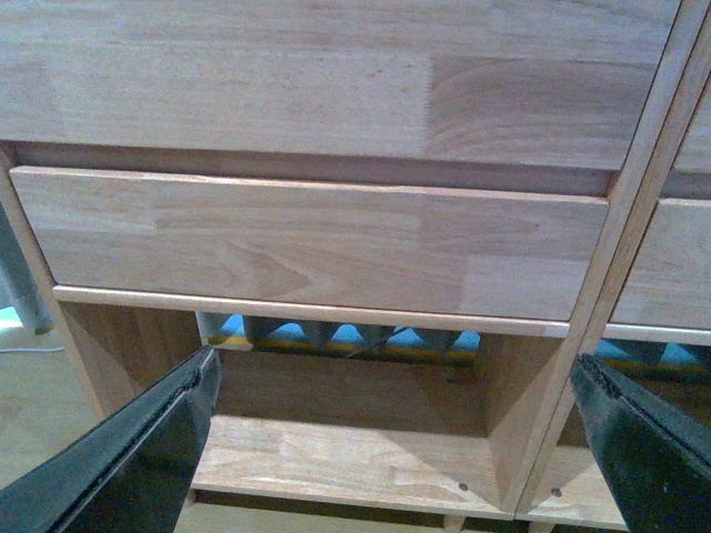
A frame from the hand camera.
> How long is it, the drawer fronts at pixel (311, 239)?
Looks like 21.4 inches.
